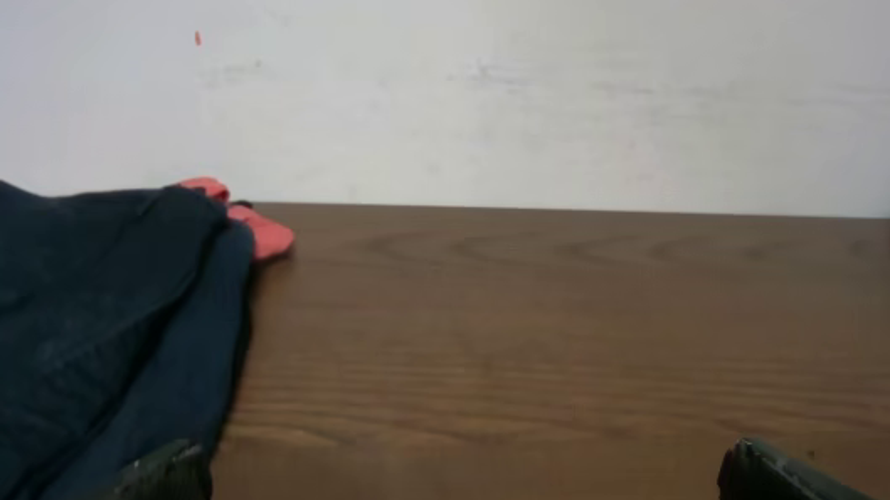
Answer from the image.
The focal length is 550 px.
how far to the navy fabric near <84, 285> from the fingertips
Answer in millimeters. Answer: 374 mm
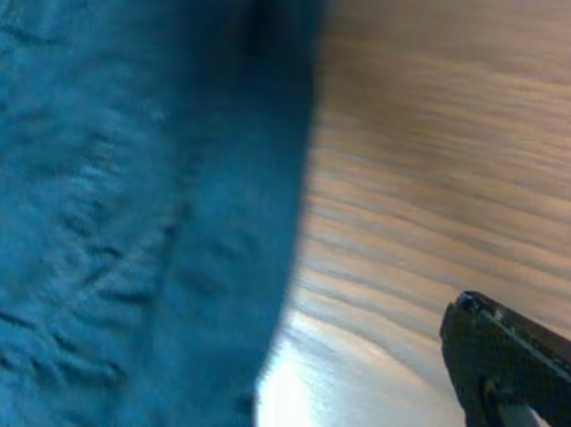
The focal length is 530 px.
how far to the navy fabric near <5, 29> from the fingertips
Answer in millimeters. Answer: 172 mm
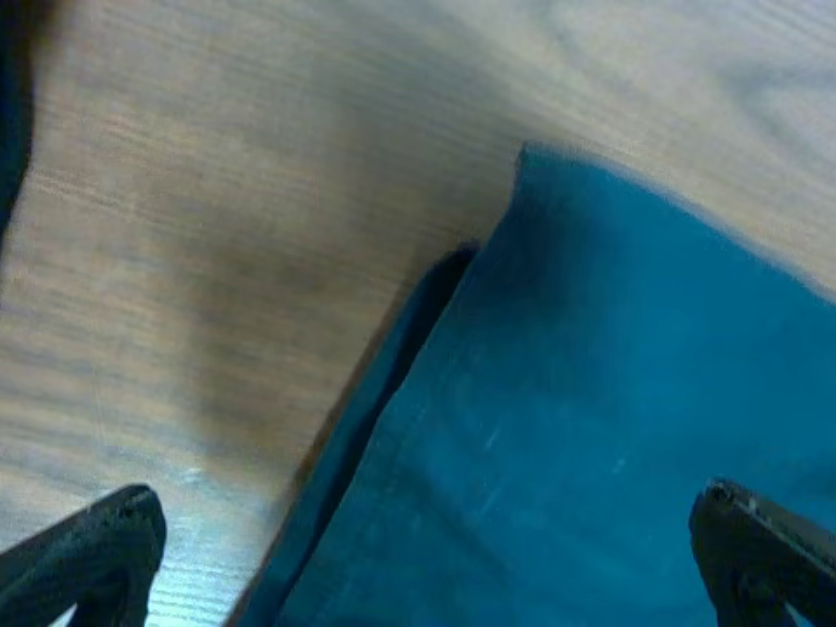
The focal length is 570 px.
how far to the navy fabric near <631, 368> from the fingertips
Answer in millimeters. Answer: 156 mm
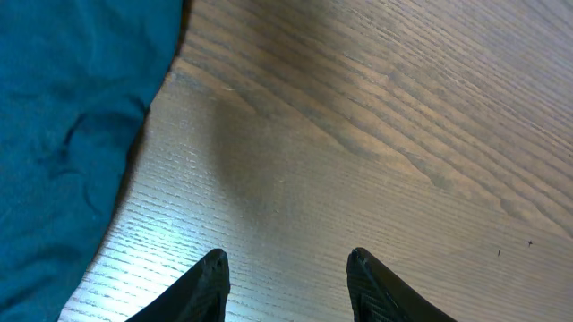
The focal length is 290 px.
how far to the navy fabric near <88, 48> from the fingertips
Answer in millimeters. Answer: 163 mm
